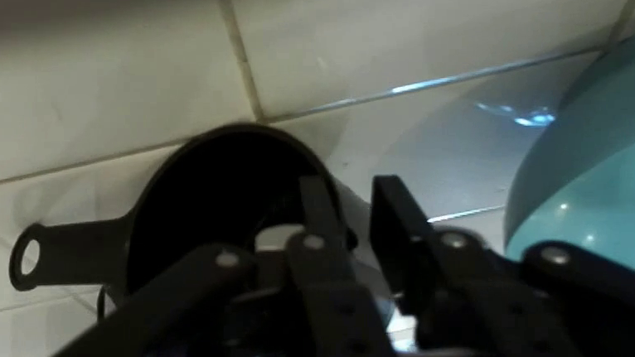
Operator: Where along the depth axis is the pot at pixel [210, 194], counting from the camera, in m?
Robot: 0.196 m.
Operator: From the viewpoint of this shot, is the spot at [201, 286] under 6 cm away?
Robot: No.
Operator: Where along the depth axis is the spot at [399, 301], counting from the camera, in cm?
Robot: 14.8 cm.
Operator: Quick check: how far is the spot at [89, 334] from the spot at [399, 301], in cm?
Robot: 7.6 cm.
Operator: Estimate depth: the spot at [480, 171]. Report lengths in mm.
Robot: 256 mm.
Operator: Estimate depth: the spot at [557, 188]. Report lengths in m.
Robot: 0.172 m.
